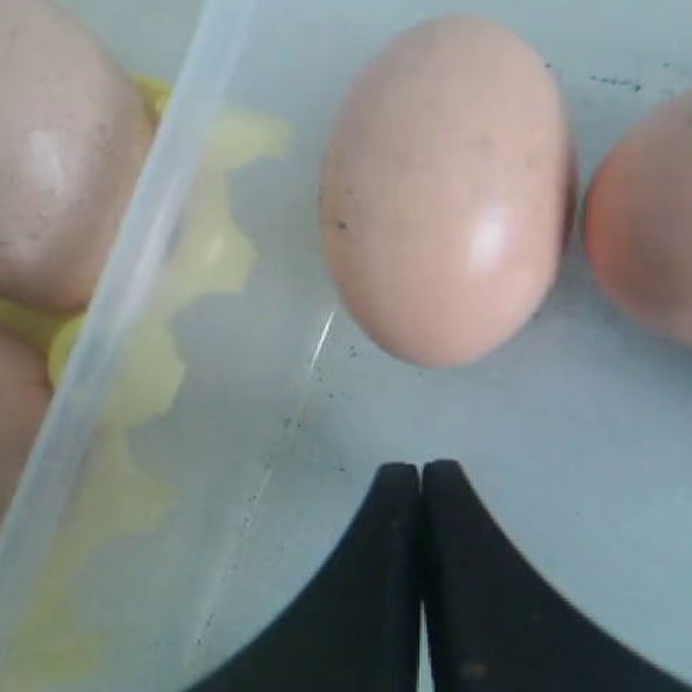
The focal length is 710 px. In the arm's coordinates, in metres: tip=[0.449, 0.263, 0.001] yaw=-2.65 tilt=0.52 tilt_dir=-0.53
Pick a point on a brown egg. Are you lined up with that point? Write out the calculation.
Brown egg: pixel (52, 129)
Where the gripper would land: (446, 497)
Gap right in the picture ≈ -0.049 m
Gap up in the picture ≈ 0.059 m
Picture right, in the arm's axes = (cos(yaw), sin(yaw)) = (cos(-2.65), sin(-2.65)) = (-0.882, -0.472)
Picture up, in the arm's axes = (-sin(yaw), cos(yaw)) = (0.472, -0.882)
Move = gap right × picture right + gap up × picture up = -0.049 × (-0.882, -0.472) + 0.059 × (0.472, -0.882) = (0.071, -0.029) m
New position = tip + move = (0.449, 0.263) + (0.071, -0.029) = (0.520, 0.234) m
Length of the move = √(0.071² + (-0.029)²) = 0.077 m
Lined up (within 0.02 m)? 0.077 ≥ 0.02, so no
